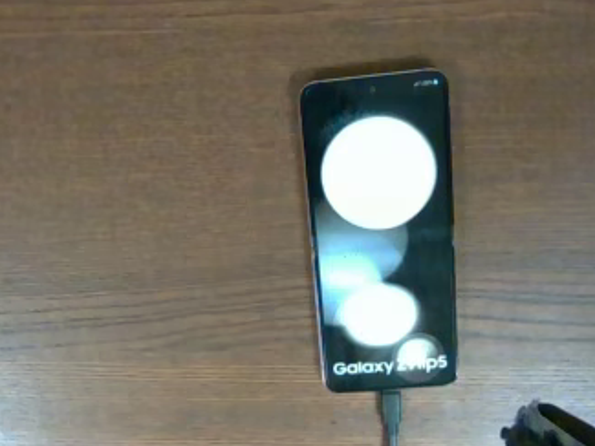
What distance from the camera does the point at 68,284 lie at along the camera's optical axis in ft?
1.038

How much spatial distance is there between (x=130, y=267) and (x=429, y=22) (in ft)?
0.644

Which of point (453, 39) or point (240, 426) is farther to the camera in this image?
point (240, 426)

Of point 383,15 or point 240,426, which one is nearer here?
point 383,15

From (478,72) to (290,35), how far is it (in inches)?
3.68

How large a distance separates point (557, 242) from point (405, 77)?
11.6 cm

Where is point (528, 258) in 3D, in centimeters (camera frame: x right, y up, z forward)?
(11.8, -1.8, 31.6)

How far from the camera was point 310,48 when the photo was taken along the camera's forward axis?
293mm

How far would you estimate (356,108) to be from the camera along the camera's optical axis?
29.2 centimetres

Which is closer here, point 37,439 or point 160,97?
point 160,97

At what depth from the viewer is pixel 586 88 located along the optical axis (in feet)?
0.980

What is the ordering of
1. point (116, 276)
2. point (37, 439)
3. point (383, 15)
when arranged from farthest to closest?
point (37, 439) → point (116, 276) → point (383, 15)

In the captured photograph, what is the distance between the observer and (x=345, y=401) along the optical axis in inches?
13.10

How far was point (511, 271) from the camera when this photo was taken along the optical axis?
31.8cm

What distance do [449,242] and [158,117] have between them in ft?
0.527

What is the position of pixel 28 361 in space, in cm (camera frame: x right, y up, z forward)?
(-15.3, -7.9, 32.6)

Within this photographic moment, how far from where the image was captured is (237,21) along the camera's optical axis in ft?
0.950

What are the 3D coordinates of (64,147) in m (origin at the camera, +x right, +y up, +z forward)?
(-0.121, 0.040, 0.301)

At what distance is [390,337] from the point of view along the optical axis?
317 millimetres

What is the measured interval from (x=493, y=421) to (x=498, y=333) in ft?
0.169

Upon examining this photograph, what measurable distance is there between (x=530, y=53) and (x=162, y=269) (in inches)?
8.42

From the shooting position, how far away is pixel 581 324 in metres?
0.324

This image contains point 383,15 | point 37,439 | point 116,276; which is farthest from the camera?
point 37,439
